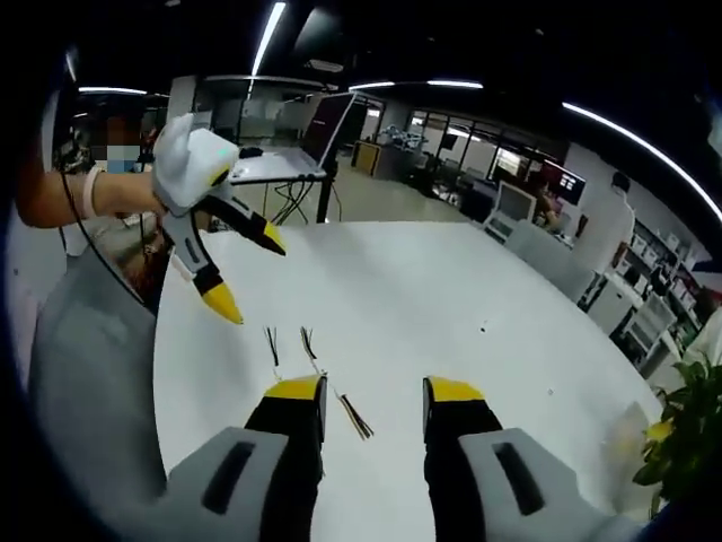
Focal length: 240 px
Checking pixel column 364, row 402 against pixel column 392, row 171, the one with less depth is pixel column 364, row 402.
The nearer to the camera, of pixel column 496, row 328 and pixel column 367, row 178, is pixel column 496, row 328.
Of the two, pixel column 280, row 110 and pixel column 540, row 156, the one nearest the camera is pixel column 540, row 156.
